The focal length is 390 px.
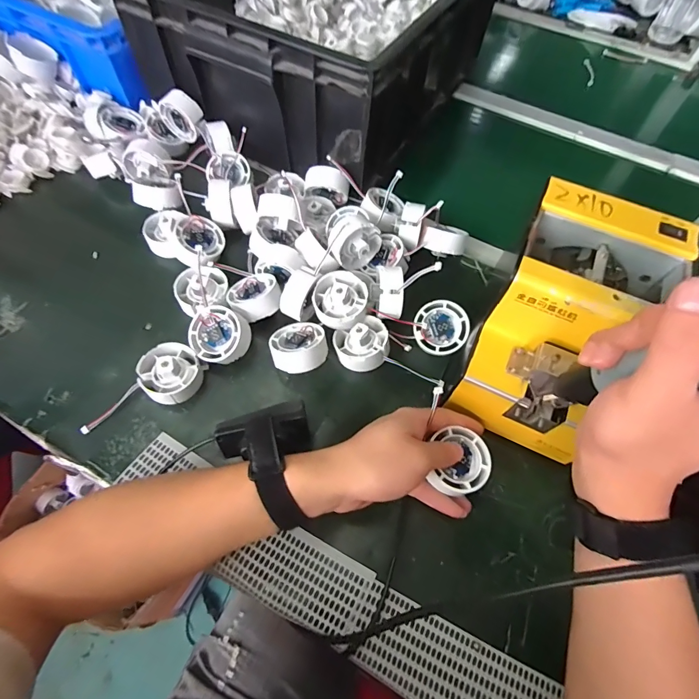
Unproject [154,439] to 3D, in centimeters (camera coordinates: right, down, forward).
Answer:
(-17.7, 8.2, 35.5)

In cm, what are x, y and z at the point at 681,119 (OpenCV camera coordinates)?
(68.2, -47.3, 80.4)

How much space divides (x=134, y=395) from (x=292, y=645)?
0.319 meters

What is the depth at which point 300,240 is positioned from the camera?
0.434m

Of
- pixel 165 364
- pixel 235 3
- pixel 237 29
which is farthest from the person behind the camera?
pixel 235 3

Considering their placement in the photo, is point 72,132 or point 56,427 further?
point 72,132

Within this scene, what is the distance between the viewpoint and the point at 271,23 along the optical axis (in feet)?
1.868

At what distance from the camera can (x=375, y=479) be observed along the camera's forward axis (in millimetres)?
277

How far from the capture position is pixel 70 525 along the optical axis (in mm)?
268

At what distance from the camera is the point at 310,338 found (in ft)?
1.242

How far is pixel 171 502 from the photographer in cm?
27.2

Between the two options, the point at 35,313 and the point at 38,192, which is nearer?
the point at 35,313

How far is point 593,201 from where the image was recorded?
1.043 ft

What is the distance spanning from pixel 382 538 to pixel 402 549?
1.8cm

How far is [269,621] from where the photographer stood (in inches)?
17.49

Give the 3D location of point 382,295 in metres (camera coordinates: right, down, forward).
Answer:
(0.033, -0.054, 0.392)

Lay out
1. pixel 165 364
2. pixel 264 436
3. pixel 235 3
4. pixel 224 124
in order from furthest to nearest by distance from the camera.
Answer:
pixel 235 3 → pixel 224 124 → pixel 165 364 → pixel 264 436

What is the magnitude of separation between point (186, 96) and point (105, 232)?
0.715 ft

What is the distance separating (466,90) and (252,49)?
417mm

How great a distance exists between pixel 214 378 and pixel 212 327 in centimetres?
5.1

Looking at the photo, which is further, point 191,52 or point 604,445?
point 191,52

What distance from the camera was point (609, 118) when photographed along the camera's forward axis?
935 mm

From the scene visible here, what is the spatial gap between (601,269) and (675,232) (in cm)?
6.4
